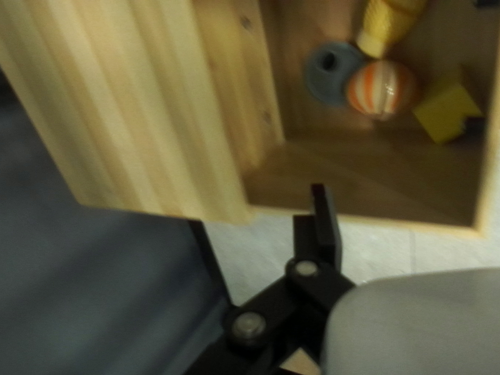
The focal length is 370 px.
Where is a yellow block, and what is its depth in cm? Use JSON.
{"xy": [446, 107], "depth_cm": 28.9}
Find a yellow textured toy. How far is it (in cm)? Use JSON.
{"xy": [388, 25], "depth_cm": 29.4}
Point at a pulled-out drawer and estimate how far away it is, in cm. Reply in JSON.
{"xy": [414, 221], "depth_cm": 22.6}
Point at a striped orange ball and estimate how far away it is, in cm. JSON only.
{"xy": [375, 89], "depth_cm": 30.6}
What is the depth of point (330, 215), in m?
0.124
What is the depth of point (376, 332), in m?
0.071
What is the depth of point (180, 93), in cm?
22.3
